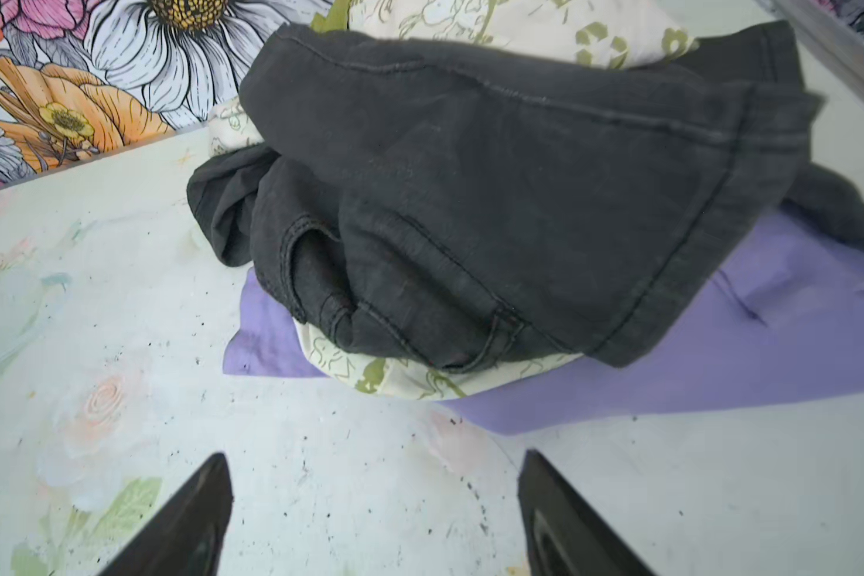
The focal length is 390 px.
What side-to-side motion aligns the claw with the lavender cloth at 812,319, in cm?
Right: 19.4 centimetres.
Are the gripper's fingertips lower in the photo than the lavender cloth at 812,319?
Yes.
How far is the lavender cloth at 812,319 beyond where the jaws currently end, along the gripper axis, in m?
Approximately 0.077 metres.
